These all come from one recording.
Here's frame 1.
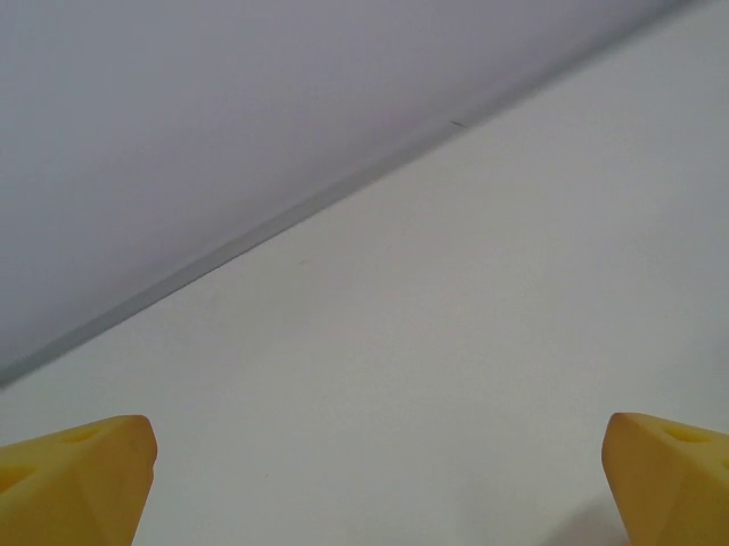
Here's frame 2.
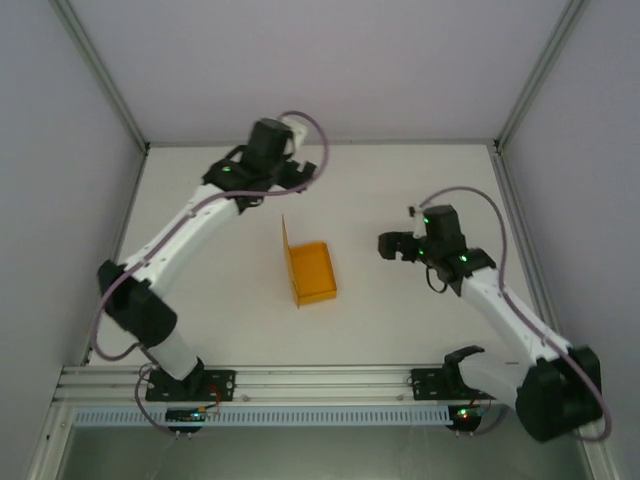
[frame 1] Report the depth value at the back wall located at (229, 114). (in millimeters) 388
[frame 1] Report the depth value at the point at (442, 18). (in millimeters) 402
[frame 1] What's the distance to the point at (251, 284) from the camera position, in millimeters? 477
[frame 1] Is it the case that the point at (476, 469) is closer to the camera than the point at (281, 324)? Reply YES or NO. YES
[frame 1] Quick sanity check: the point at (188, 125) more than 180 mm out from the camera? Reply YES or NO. YES
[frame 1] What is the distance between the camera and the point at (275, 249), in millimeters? 488
